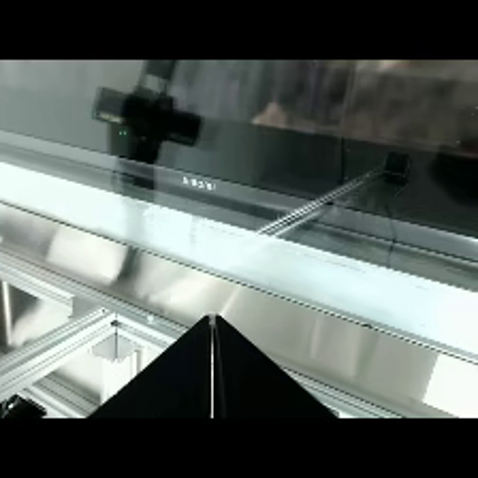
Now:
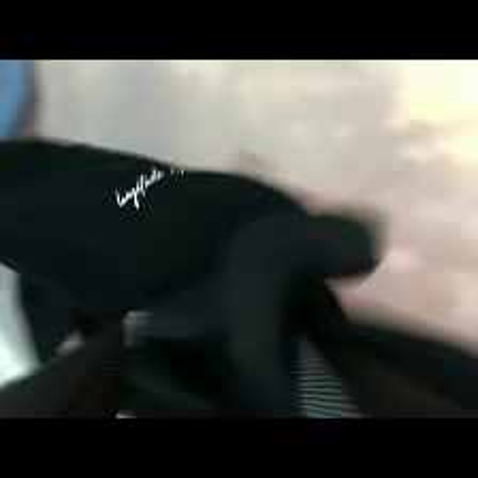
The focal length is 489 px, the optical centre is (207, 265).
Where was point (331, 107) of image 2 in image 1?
out of view
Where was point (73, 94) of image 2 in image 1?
out of view
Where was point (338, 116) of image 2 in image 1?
out of view
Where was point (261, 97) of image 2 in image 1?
out of view
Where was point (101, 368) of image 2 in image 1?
on the gripper
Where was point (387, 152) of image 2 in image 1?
out of view
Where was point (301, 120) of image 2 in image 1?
out of view
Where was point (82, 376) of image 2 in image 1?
on the gripper
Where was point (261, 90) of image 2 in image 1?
out of view
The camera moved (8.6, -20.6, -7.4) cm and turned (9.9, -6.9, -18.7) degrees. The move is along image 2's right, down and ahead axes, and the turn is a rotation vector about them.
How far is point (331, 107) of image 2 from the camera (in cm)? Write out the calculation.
Match in image 1: out of view, so can't triangulate
Depth ~ 32.4 cm
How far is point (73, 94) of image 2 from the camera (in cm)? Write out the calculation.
Match in image 1: out of view, so can't triangulate
Depth ~ 55.4 cm
